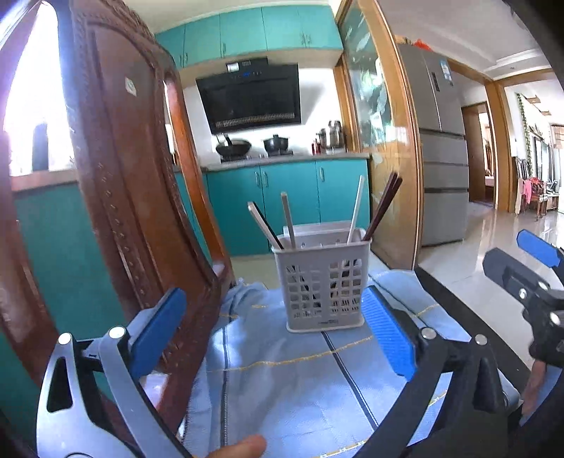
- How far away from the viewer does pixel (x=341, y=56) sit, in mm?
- Maybe 1511 millimetres.
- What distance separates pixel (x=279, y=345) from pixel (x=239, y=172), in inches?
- It's about 57.1 inches.
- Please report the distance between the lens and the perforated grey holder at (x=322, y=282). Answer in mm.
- 309 millimetres or so.
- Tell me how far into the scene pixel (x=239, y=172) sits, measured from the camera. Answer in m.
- Estimated at 1.601 metres.
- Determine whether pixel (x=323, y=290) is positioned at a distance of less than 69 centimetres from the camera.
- yep
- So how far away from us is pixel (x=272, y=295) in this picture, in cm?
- Its depth is about 45.0 centimetres.
